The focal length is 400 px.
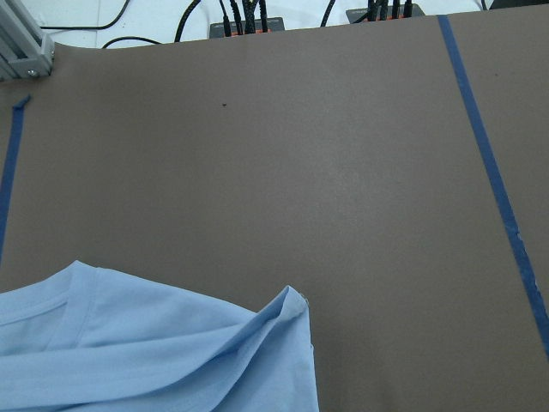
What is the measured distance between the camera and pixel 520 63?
36.4 cm

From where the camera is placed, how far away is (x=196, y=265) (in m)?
0.30

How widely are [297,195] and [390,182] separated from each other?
7.7 centimetres

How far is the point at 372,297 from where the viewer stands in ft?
0.94

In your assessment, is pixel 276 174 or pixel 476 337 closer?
pixel 476 337

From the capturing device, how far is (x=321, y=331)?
0.28 m

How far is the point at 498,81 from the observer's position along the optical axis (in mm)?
358

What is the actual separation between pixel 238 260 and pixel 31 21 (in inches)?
10.74

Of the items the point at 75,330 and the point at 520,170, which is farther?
the point at 520,170

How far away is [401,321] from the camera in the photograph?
28.1 cm

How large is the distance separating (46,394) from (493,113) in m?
0.41

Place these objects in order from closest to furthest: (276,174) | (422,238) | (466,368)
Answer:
(466,368) < (422,238) < (276,174)

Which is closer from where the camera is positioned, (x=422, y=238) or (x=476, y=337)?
(x=476, y=337)

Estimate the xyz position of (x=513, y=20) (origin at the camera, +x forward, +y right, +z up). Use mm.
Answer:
(385, 232, 180)

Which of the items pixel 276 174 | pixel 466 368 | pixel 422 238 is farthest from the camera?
pixel 276 174

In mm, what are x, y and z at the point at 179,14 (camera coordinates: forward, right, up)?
(546, -132, 262)

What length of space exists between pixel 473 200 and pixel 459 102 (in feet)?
0.31

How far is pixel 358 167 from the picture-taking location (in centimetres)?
32.9

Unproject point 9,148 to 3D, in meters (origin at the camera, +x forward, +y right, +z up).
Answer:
(0.346, -0.232, 0.049)

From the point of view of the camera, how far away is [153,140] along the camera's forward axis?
345 mm

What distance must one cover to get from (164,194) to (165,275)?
6.8 centimetres

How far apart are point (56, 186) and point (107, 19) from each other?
0.33 m

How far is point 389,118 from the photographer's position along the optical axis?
34.6 cm
